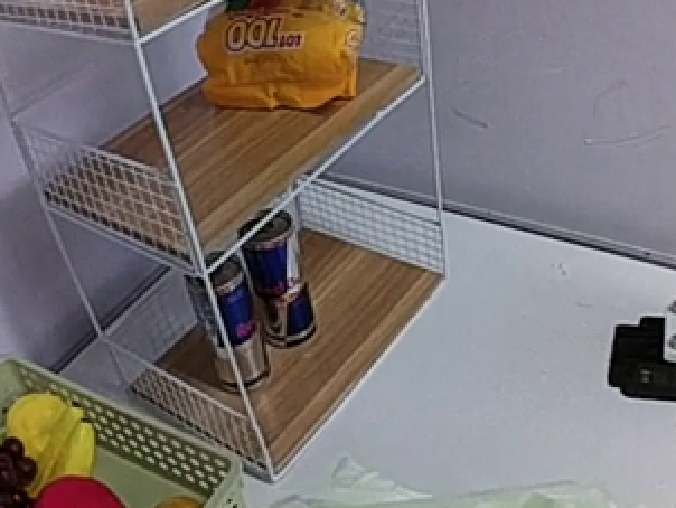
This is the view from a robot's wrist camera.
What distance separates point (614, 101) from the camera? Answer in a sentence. Point (614, 101) sits 755 mm from the camera.
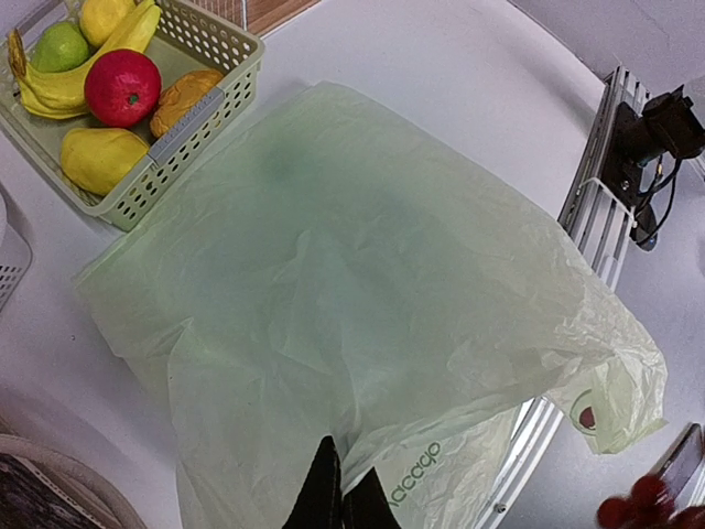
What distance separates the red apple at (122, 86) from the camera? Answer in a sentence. The red apple at (122, 86) sits 264 mm from the camera.
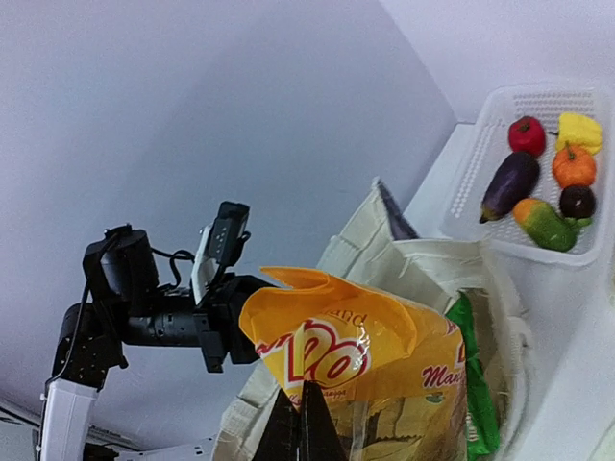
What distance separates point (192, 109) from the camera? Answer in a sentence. Point (192, 109) sits 455 mm from the camera.
